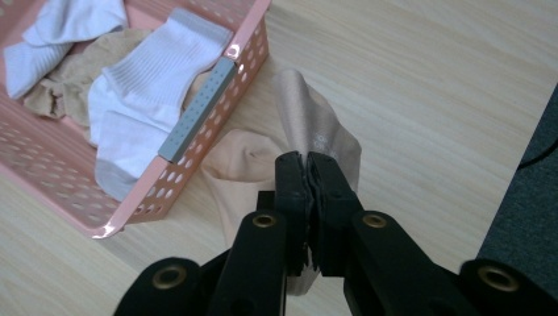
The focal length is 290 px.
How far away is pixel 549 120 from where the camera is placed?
98.3 cm

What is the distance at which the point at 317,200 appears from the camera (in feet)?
0.275

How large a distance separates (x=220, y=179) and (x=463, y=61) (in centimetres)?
24.6

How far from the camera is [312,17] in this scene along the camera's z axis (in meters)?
0.287

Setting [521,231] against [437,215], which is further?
[521,231]

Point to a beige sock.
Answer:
(309, 125)

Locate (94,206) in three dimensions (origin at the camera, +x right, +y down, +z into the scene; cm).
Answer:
(-13.7, 3.6, 21.2)

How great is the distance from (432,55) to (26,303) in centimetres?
43.5

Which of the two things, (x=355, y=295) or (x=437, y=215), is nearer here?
(x=355, y=295)

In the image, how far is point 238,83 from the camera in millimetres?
252

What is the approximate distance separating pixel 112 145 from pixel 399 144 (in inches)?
10.12

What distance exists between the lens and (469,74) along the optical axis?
0.857ft

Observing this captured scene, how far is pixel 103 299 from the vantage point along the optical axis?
25.0 centimetres

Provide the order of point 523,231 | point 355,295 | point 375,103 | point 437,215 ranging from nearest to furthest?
point 355,295 < point 437,215 < point 375,103 < point 523,231

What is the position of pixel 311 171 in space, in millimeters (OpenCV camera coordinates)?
(12, 5, 102)

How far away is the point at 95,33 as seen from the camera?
288 mm

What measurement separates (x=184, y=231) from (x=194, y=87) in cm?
13.0

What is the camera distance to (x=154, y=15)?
29.9cm
